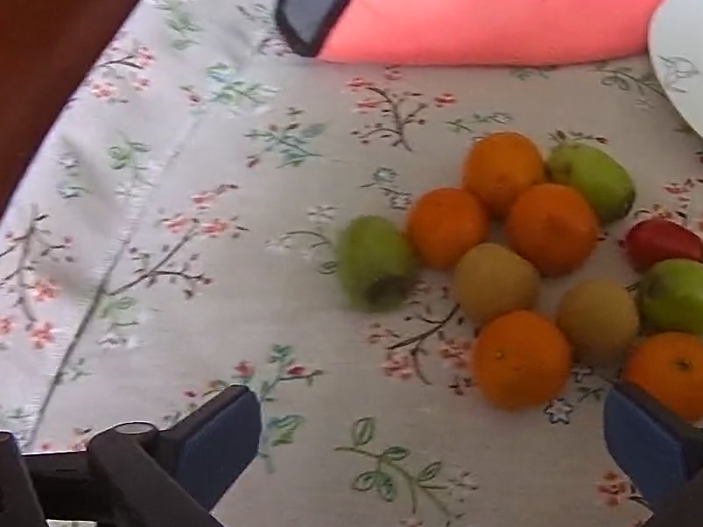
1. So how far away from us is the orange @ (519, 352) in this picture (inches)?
The camera is 7.9 in from the orange @ (519, 352).
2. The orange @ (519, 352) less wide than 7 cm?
yep
